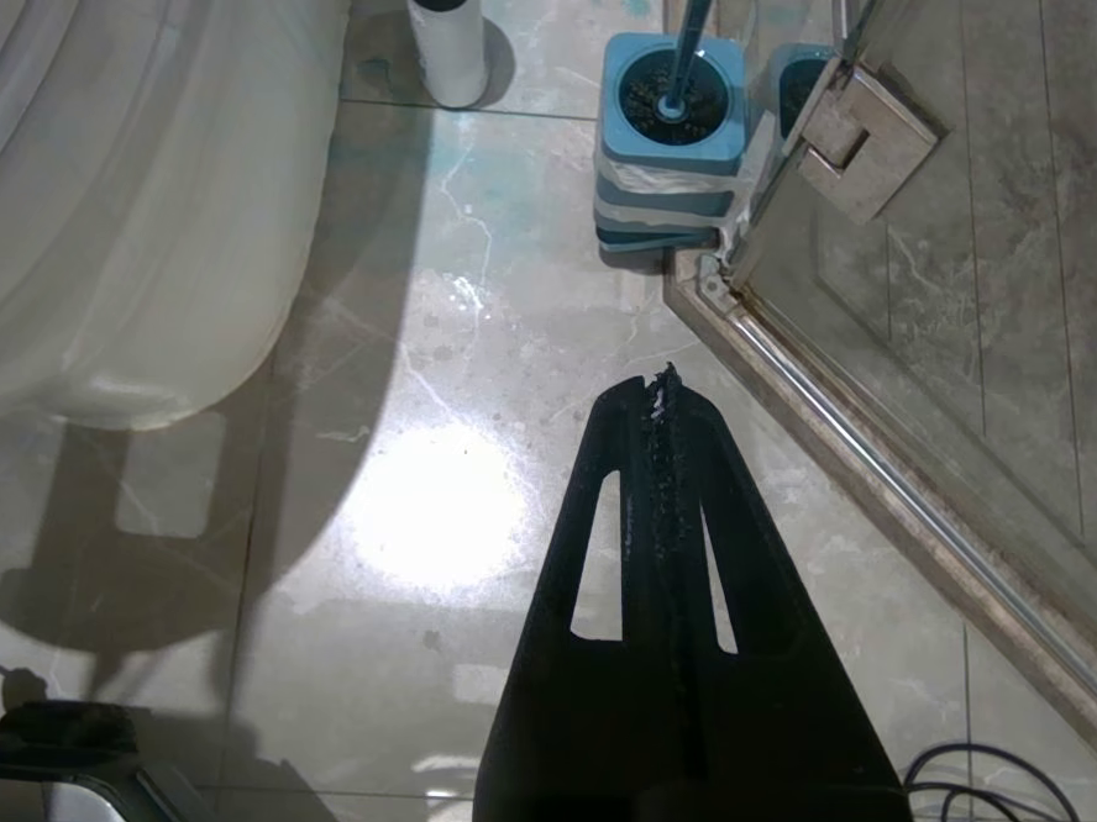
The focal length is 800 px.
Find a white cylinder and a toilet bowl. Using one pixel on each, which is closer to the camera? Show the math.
White cylinder: pixel (449, 48), depth: about 66.5 cm
Toilet bowl: pixel (88, 247), depth: about 37.0 cm
Comparison: 37.0 < 66.5
Answer: toilet bowl
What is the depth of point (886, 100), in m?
0.42
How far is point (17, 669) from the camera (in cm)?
61.1
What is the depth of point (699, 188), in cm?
54.0
